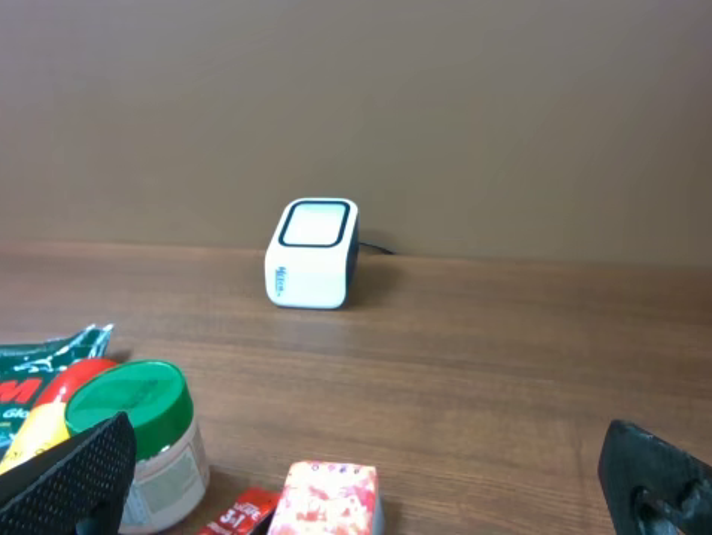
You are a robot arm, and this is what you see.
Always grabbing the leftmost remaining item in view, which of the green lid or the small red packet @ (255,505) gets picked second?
the small red packet
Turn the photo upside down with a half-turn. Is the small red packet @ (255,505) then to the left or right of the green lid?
left
